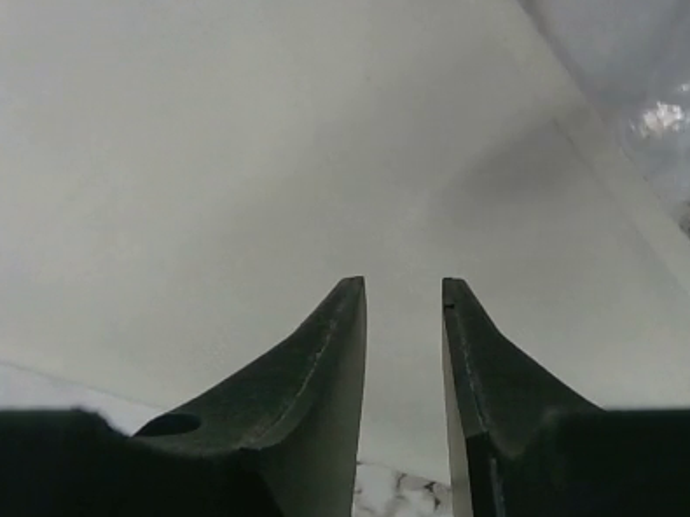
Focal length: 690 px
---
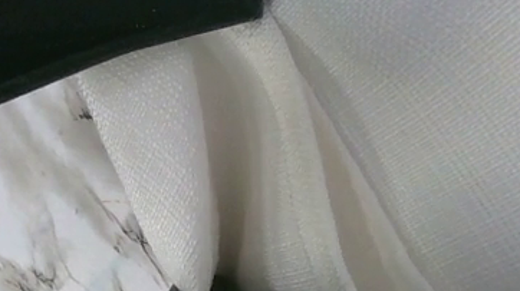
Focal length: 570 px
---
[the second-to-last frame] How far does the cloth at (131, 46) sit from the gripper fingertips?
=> 96 mm
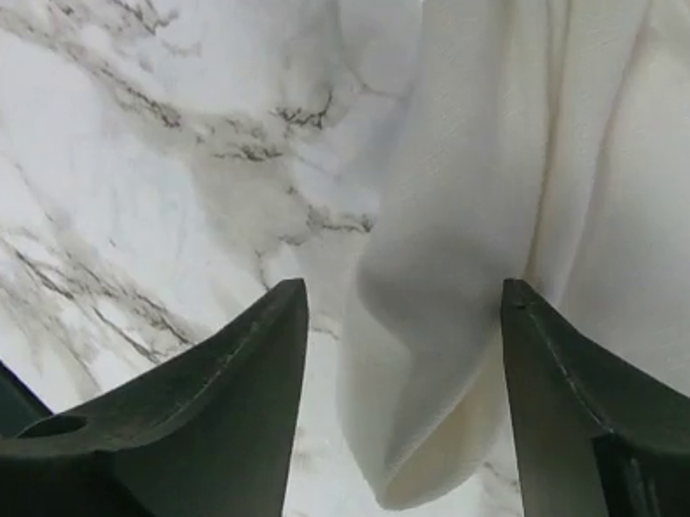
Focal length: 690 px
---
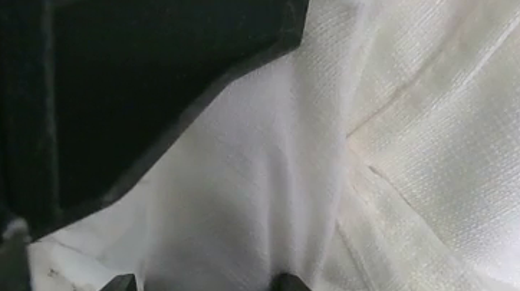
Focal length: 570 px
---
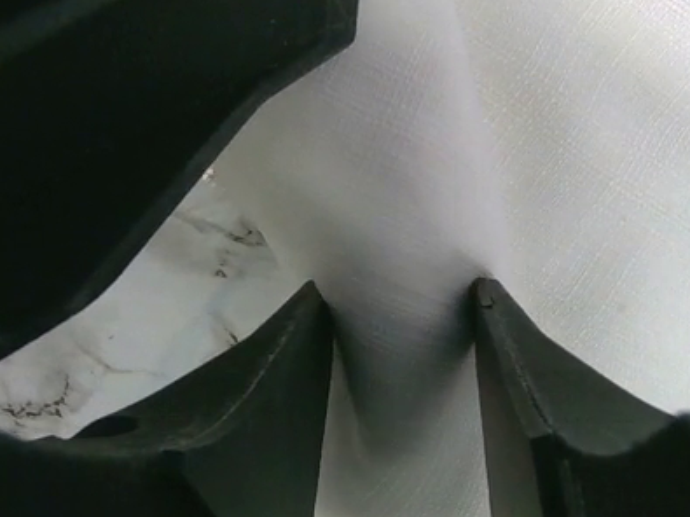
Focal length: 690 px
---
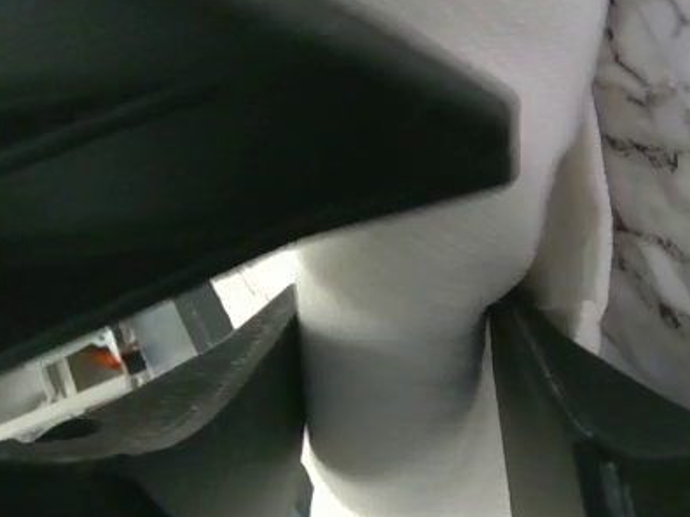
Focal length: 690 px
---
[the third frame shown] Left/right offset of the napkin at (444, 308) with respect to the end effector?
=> right: 9 mm
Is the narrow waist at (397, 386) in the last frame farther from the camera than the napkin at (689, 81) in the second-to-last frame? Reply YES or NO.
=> NO
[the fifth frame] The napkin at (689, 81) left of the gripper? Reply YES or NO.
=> NO
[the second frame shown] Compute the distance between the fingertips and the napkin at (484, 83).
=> 84 mm
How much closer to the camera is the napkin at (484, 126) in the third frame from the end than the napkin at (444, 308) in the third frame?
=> 31 mm
